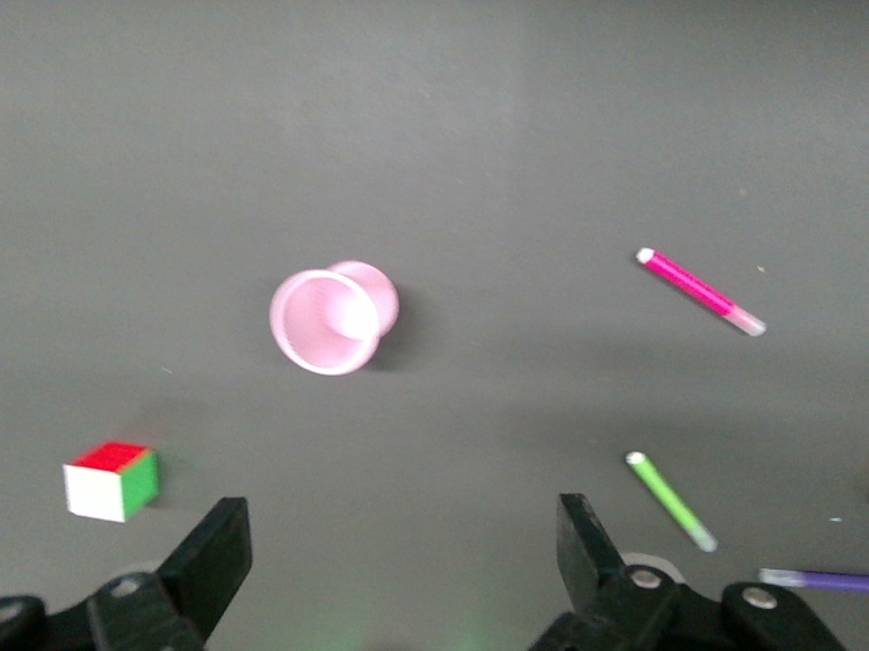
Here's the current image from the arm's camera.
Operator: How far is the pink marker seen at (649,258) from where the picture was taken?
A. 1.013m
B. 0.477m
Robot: B.
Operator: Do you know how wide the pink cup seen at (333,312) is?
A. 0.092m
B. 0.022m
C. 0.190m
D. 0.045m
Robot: A.
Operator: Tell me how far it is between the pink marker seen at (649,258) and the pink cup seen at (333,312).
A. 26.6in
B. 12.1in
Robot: B.
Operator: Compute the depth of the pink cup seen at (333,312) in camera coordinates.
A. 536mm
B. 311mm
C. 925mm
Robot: A.
